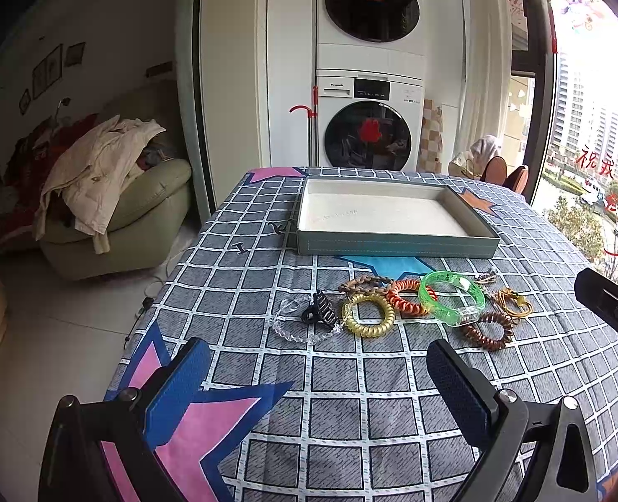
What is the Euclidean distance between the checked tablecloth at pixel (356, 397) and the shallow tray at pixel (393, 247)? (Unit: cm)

20 cm

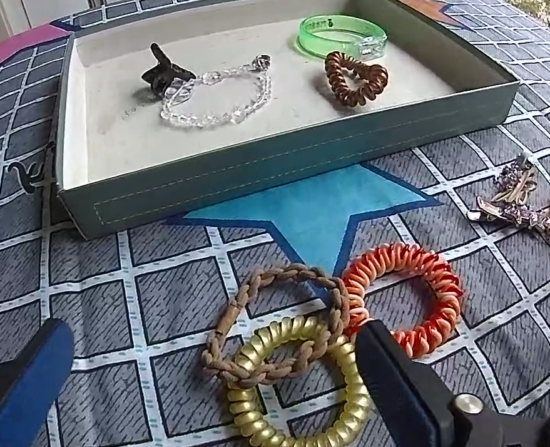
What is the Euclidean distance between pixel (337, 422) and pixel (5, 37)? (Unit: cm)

109 cm

